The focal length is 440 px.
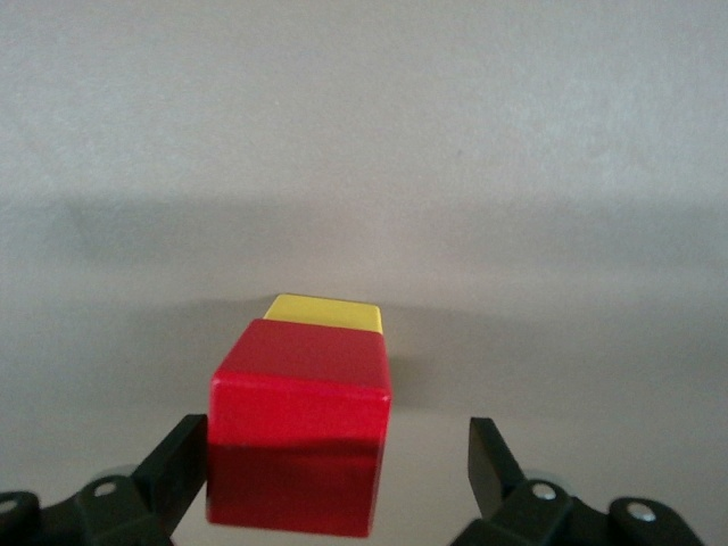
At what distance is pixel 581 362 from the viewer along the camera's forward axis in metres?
0.226

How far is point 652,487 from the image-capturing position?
0.793ft

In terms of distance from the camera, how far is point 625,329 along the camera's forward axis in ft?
0.728

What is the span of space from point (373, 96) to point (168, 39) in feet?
0.312

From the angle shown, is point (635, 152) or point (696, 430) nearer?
point (635, 152)

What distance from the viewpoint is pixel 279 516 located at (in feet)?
0.449

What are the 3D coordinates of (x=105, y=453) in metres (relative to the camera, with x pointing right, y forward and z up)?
(-0.147, 0.244, -0.098)

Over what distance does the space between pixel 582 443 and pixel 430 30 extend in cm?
22.2

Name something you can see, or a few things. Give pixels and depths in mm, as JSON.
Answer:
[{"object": "small matte yellow cube", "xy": [325, 312], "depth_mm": 197}, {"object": "small matte red cube", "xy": [300, 439], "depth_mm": 130}]

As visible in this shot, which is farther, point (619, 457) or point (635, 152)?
point (619, 457)

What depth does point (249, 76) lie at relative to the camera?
19.9 centimetres

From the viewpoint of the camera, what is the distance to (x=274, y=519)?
0.449ft

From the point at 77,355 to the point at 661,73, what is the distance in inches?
12.43

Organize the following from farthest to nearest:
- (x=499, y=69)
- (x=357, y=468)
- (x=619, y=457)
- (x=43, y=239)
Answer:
1. (x=619, y=457)
2. (x=43, y=239)
3. (x=499, y=69)
4. (x=357, y=468)

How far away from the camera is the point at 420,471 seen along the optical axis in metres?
0.242

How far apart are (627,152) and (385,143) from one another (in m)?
0.112

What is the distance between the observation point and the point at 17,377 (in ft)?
0.770

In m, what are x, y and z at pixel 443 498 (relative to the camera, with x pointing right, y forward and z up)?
(0.042, 0.246, -0.124)
